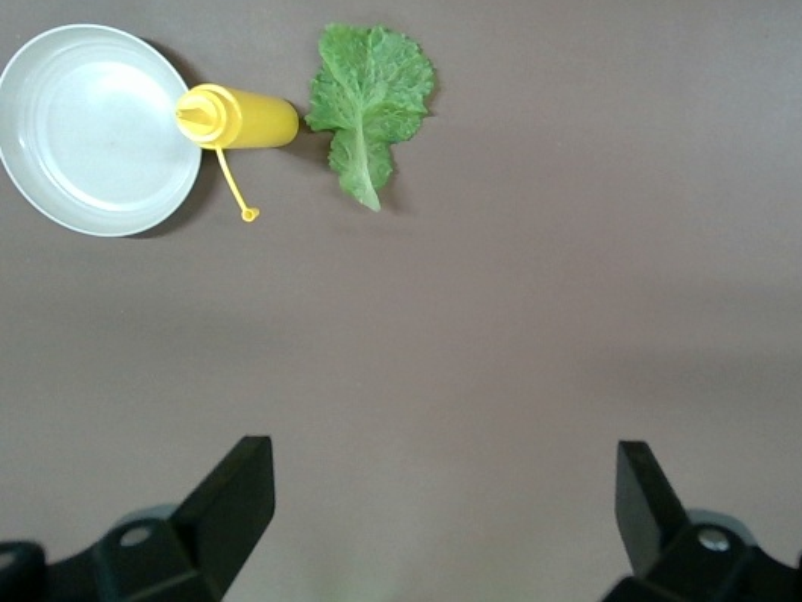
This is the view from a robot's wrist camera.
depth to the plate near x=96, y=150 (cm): 57
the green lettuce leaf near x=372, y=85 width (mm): 105
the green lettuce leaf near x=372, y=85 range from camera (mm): 546
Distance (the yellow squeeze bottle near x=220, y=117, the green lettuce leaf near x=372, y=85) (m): 0.16
